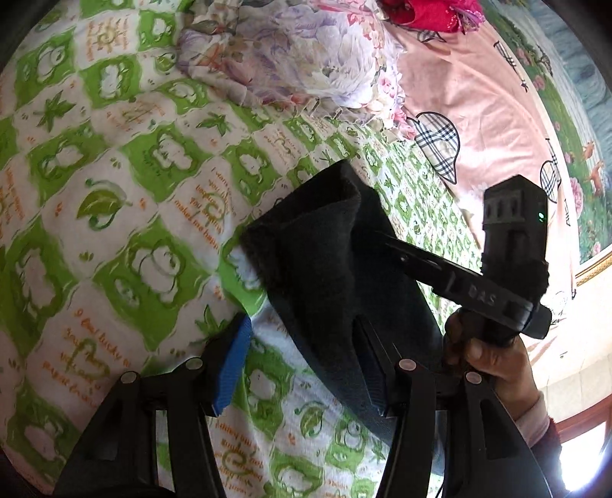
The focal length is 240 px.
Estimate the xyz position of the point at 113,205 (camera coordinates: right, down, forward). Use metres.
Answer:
(-0.083, -0.023, 0.079)

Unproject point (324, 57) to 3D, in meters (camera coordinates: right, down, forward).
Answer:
(0.026, -0.216, 0.186)

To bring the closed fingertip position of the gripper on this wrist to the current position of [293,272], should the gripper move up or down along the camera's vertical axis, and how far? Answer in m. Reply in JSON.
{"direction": "up", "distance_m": 0.026}

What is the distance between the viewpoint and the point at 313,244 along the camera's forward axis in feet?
0.406

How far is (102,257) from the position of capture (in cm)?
7.1

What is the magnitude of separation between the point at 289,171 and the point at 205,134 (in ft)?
0.239

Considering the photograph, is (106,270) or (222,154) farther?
(222,154)

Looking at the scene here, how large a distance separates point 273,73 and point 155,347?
0.238 meters

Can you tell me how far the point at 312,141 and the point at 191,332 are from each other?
20.3 centimetres

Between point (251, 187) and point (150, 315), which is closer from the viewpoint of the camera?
point (150, 315)

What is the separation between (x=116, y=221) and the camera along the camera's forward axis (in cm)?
7.9

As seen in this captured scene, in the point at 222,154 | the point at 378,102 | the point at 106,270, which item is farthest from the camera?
the point at 378,102

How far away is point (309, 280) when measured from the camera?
0.124 meters

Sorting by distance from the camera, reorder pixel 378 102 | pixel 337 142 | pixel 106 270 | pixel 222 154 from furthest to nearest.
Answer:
pixel 378 102 > pixel 337 142 > pixel 222 154 > pixel 106 270

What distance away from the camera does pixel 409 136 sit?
1.409 ft

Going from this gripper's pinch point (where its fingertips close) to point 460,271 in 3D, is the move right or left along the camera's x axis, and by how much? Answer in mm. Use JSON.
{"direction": "right", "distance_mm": 100}

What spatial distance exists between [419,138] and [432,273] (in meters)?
0.471

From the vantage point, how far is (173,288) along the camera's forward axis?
0.092m

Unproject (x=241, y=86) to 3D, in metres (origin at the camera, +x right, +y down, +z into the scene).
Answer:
(-0.050, -0.143, 0.156)

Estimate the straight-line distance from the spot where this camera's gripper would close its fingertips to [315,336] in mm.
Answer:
14

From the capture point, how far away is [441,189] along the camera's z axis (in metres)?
0.467

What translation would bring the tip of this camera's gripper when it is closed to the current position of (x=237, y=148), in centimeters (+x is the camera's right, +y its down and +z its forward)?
(-4.3, -10.8, 1.3)

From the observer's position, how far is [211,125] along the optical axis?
0.443 ft

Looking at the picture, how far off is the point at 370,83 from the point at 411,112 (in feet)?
0.723

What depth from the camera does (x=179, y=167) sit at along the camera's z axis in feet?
0.362

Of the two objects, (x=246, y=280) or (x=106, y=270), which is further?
(x=246, y=280)

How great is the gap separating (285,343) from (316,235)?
0.062 meters
